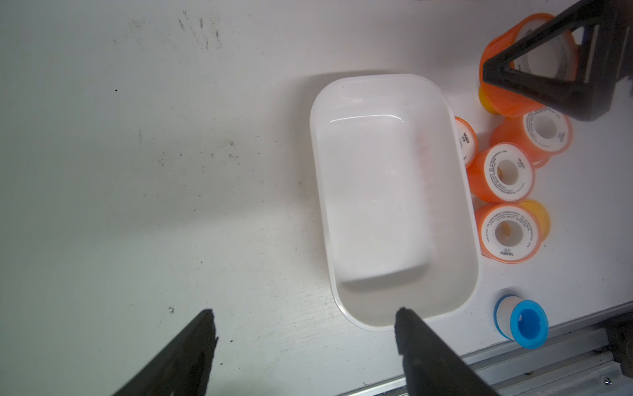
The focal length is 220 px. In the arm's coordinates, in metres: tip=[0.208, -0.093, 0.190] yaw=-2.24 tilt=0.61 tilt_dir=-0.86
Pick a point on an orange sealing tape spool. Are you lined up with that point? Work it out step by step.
Orange sealing tape spool: at (499, 172)
Where the gripper would land, going straight down: (295, 260)
Error right in the picture ≈ 0.275 m
Error up in the picture ≈ 0.104 m
Picture right, in the arm's axes = (cos(yaw), sin(yaw)) = (cos(-2.24), sin(-2.24)) = (-0.620, -0.784)
Picture up, in the arm's axes = (-sin(yaw), cos(yaw)) = (0.784, -0.620)
Move = error right × picture right + error up × picture up = 0.275 × (-0.620, -0.784) + 0.104 × (0.784, -0.620) = (-0.089, -0.280) m
New position = tip + move = (0.208, -0.093) + (-0.089, -0.280) = (0.119, -0.373) m
Length of the move = √((-0.089)² + (-0.280)²) = 0.294 m
Lined up (within 0.02 m)? 0.294 ≥ 0.02, so no
